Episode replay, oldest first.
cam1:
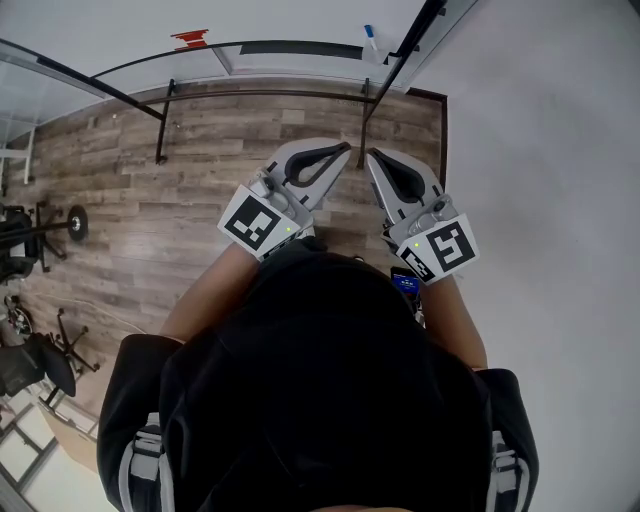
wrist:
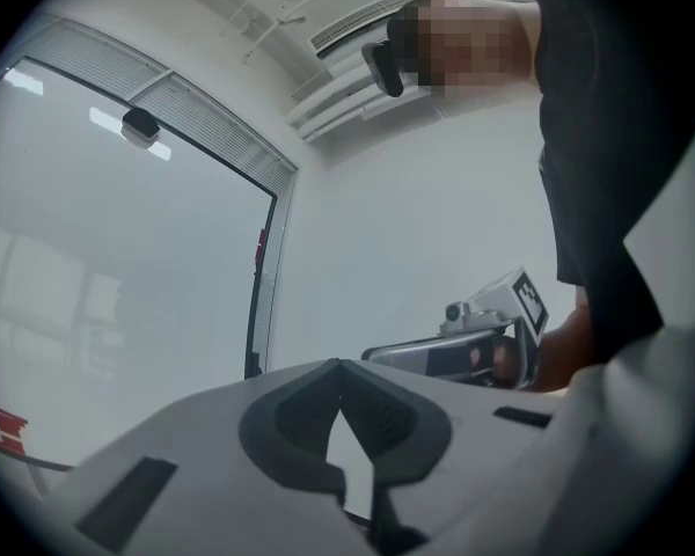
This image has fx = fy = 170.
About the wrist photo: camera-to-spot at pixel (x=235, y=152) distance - 776 mm.
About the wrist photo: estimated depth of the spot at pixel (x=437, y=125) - 1033 mm.
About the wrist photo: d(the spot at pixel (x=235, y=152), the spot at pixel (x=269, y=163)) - 249 mm.
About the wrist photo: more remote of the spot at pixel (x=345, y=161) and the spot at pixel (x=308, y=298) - The spot at pixel (x=345, y=161).
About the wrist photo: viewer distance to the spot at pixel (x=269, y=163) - 988 mm.
